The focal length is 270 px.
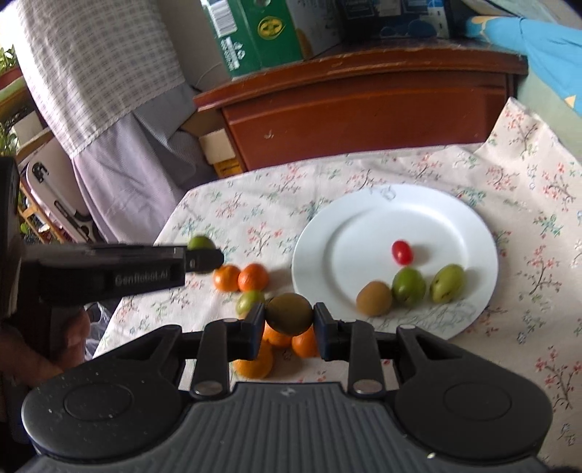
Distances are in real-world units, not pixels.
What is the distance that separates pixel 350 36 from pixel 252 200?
0.43 meters

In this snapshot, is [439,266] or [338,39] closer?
[439,266]

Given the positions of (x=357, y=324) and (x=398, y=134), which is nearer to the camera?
(x=357, y=324)

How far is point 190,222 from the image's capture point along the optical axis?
1.365 ft

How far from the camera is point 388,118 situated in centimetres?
32.8

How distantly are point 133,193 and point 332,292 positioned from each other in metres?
0.55

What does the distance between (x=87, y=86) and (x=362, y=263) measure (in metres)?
0.62

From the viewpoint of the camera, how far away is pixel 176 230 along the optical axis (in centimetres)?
41.1

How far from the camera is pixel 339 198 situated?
31.8 centimetres

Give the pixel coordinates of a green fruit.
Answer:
(249, 301)

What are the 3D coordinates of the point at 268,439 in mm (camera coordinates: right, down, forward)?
(-4, 37, 42)

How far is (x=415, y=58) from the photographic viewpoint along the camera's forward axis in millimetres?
242

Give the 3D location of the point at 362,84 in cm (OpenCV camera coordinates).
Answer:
(9.8, -20.9, 30.0)

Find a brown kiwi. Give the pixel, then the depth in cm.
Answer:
[289,314], 13.3 cm

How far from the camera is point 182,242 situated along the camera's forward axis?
385mm

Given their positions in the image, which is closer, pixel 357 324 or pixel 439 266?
pixel 357 324

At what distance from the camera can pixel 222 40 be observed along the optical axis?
28.3 centimetres

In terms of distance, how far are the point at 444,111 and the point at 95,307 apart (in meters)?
0.87

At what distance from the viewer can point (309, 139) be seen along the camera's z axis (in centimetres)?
38.4

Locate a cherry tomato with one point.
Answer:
(402, 252)
